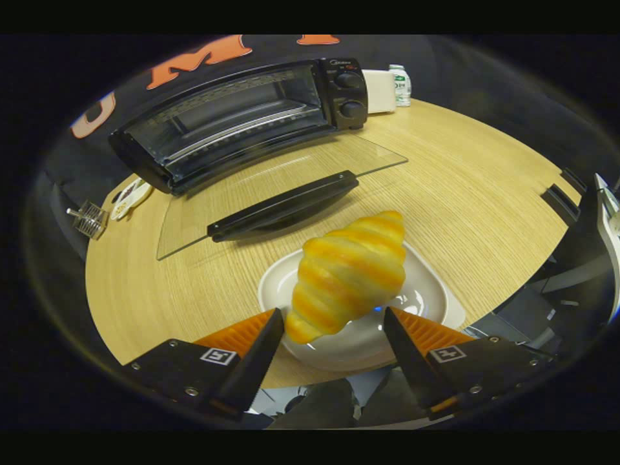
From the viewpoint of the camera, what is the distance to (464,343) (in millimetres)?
66

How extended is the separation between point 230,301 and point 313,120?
330 mm

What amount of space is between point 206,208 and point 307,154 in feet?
0.588

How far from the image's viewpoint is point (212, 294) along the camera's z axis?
20.5 cm

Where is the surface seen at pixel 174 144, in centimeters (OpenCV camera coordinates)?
(-28.1, -20.5, 33.0)

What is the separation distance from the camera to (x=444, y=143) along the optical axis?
0.275 metres

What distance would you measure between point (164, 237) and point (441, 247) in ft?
1.212

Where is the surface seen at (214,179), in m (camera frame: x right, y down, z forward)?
(-0.165, -0.103, 0.326)

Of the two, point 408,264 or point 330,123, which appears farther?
point 330,123

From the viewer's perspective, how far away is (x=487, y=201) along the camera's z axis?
0.623 feet

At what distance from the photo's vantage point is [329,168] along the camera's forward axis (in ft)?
0.902

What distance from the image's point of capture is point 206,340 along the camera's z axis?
9.3 centimetres

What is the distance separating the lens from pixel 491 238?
164mm

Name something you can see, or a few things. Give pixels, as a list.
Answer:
- croissant (349,274)

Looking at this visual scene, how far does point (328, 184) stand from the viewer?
0.200m

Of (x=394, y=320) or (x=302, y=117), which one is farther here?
(x=302, y=117)

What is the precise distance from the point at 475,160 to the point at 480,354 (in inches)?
12.73

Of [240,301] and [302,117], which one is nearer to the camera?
[240,301]
